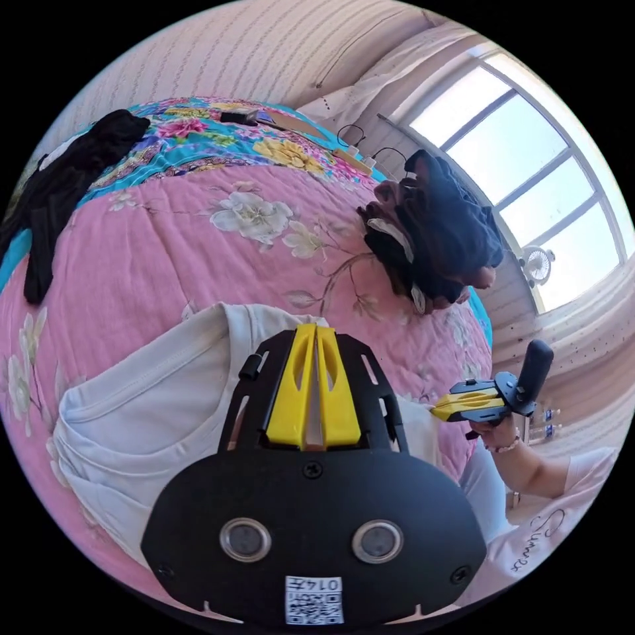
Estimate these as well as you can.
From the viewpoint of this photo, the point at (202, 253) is 19.9 centimeters away.
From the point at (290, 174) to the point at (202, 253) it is 35.1 centimeters.
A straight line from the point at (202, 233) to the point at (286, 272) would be 13.4 centimeters long.
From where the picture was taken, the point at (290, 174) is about 38.0 centimeters away.
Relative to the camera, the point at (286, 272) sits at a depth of 25.5 centimeters.
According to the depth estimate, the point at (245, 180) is 29.2 centimeters from the camera.
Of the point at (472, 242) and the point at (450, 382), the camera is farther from the point at (450, 382).
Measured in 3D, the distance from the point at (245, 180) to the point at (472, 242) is 45.1 centimeters.
